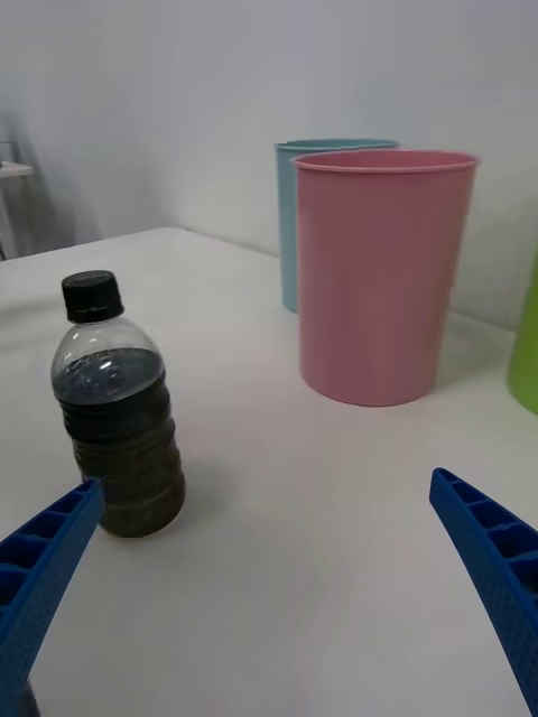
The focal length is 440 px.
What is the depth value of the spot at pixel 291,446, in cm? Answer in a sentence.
The depth of the spot at pixel 291,446 is 39.0 cm.

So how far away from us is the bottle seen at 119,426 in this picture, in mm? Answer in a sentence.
The estimated depth of the bottle seen at 119,426 from the camera is 259 mm.

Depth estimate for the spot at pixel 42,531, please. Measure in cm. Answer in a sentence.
Seen from the camera, the spot at pixel 42,531 lies at a depth of 11.9 cm.

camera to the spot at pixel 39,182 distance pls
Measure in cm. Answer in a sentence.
The spot at pixel 39,182 is at a depth of 191.9 cm.

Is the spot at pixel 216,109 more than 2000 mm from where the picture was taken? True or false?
false

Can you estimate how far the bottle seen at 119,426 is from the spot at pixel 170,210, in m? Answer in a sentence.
As the crow flies, the spot at pixel 170,210 to the bottle seen at 119,426 is 0.999 m.

